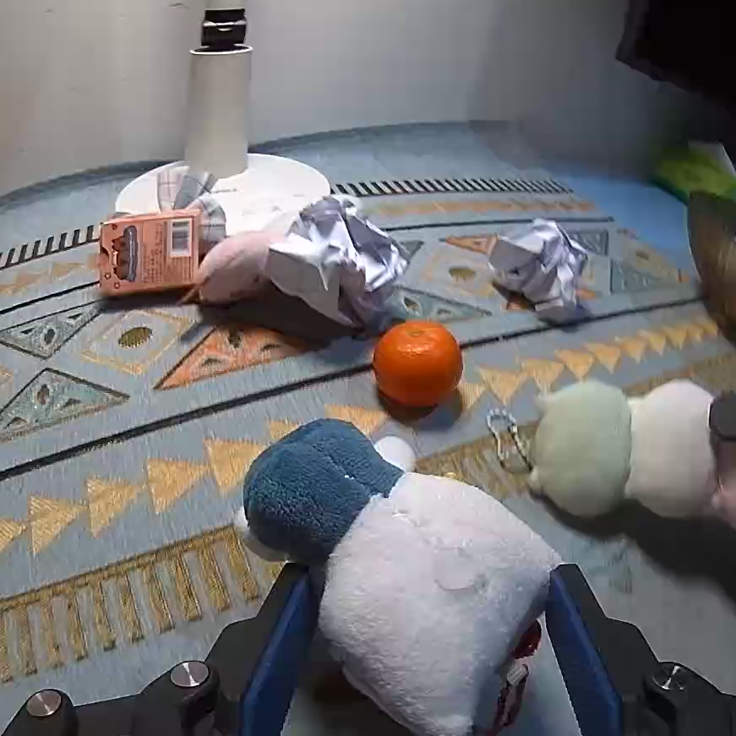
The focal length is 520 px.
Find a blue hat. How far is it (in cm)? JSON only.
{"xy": [318, 491], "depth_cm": 11.6}
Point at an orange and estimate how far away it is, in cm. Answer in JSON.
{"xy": [418, 362], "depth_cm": 21.4}
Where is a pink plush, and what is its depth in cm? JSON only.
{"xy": [235, 264], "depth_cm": 22.3}
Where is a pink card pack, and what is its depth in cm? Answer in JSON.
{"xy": [149, 248], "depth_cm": 23.3}
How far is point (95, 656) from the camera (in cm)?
13.2
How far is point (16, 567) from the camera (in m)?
0.142
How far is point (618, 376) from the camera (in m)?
0.281
